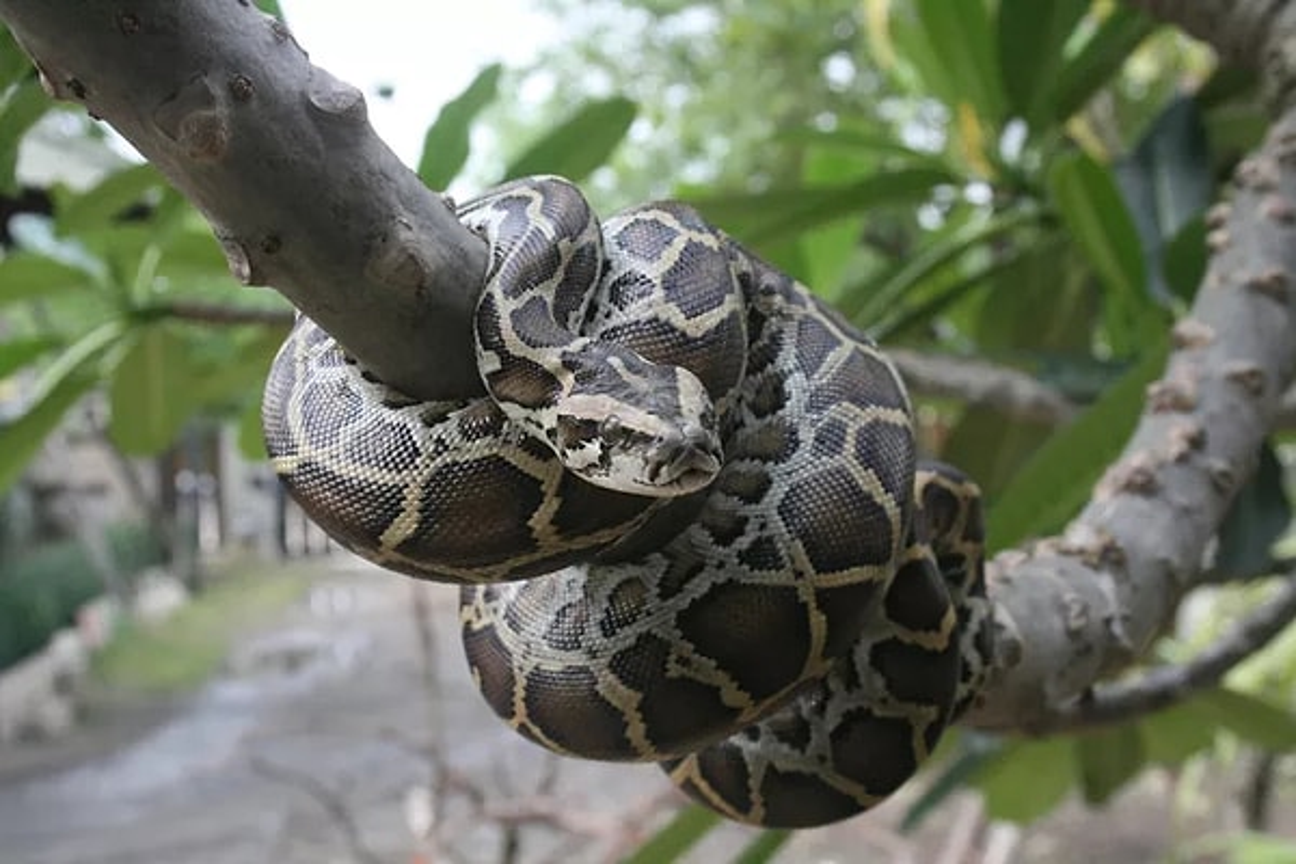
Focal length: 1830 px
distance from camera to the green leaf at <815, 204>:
112 cm.
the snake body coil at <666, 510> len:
28 cm.
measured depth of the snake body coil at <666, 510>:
69 cm.
